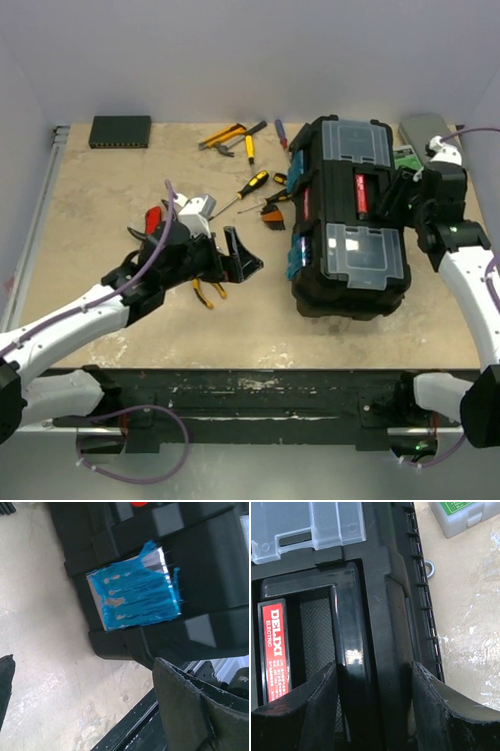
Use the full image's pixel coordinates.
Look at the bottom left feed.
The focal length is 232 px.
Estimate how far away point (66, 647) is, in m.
0.327
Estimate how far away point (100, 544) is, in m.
0.236
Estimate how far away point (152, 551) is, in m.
0.207
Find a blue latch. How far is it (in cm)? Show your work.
Location: (134, 596)
Endpoints: (95, 603), (177, 574)
Size in the image = √((177 - 95)² + (603 - 574)²) = 87 px
Physical size ≈ 9.2 cm
Distance from the camera = focal length × physical size / size in the image = 232 × 9.2 / 87 = 24.5 cm
